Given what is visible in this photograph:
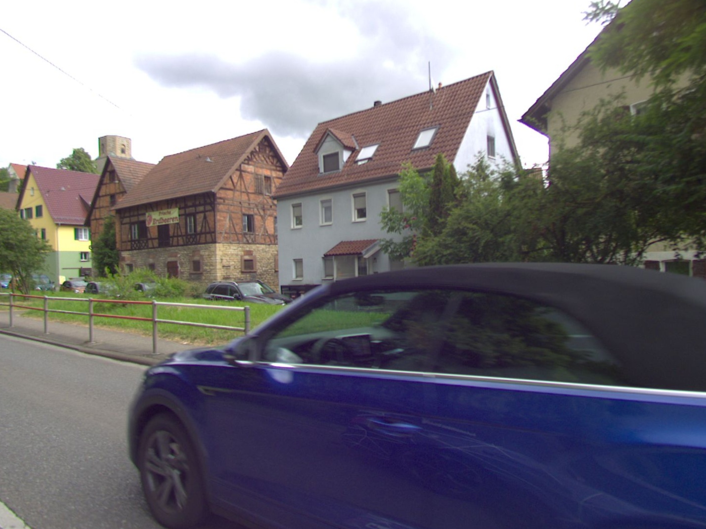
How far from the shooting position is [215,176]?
109 ft

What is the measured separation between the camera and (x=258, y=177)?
35.2 meters

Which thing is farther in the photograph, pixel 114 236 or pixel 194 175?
pixel 114 236

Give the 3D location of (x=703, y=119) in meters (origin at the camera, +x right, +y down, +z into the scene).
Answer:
(4.15, -1.67, 6.06)

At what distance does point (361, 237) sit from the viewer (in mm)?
23653

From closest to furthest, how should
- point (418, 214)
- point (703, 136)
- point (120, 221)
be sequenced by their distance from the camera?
point (703, 136) → point (418, 214) → point (120, 221)

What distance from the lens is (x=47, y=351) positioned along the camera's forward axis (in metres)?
9.80

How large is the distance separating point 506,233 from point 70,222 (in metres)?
59.6

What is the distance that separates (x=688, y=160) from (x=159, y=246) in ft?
114

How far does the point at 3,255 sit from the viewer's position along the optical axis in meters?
21.1

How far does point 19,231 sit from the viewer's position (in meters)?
22.2

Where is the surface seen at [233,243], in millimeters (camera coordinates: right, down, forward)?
(-8059, -1389, 33049)

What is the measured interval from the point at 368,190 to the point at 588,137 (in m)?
16.5

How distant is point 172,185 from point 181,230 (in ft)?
13.6

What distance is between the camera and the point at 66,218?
185ft

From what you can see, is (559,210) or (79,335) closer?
(559,210)

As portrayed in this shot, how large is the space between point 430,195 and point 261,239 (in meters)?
18.9

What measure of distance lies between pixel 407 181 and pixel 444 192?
194 centimetres

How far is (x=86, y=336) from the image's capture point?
460 inches

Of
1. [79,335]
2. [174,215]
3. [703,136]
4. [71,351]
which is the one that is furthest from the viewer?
[174,215]

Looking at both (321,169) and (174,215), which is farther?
(174,215)

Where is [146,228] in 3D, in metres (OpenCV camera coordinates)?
(-15.40, -2.60, 36.37)

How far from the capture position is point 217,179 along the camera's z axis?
106ft
